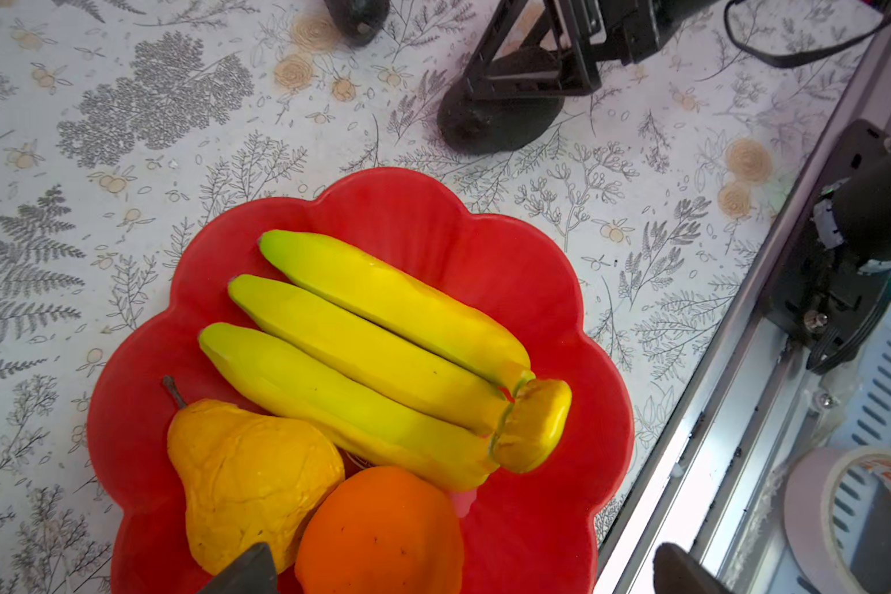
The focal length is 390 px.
[INFO] the round orange near (x=378, y=560) distance along gripper axis (millimetres): 35
[INFO] wrist-cam end effector alignment to the red scalloped fruit bowl near (x=527, y=267) (millimetres; use signs: + is right and down): [30, -20]
[INFO] the red scalloped fruit bowl near (x=527, y=267) depth along approach from the jaw tips (millimetres): 148
[INFO] the bumpy pear near (x=249, y=477) depth along approach from the jaw tips (millimetres): 57
